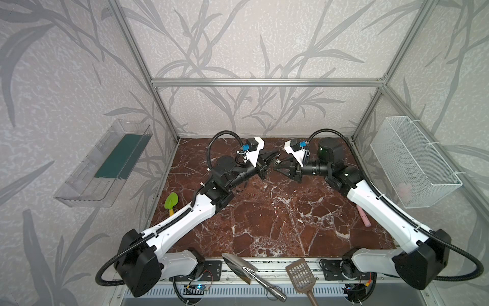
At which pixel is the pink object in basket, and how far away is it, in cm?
(404, 190), 74.5 cm
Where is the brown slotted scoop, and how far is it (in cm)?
(300, 275), 72.7 cm
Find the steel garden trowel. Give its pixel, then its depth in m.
(246, 271), 0.738 m
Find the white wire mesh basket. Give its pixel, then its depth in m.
(422, 183), 0.632 m
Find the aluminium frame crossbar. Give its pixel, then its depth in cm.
(155, 82), 94.2 cm
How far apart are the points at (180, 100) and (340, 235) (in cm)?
107.4
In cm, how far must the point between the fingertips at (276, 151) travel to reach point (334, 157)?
18.7
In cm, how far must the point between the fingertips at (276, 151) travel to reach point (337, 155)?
19.5
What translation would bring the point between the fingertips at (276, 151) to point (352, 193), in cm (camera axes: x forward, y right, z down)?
-13.2, 19.3, 11.8
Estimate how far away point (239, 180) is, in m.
0.589
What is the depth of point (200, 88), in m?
1.007
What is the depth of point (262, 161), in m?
0.600
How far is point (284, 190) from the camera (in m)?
0.995
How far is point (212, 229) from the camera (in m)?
0.864
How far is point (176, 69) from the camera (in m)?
0.927
